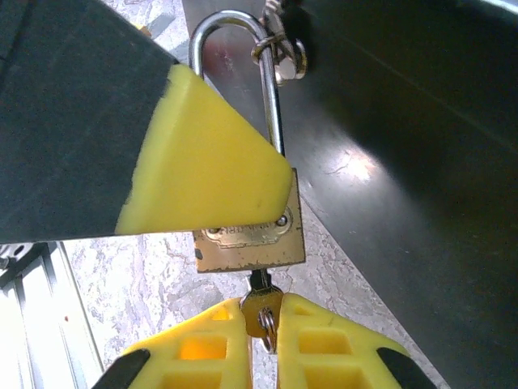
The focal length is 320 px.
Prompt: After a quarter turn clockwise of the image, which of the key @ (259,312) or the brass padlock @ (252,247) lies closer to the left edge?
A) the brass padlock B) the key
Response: B)

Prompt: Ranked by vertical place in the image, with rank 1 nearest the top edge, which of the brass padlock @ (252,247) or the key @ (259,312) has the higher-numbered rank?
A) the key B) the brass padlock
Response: A)

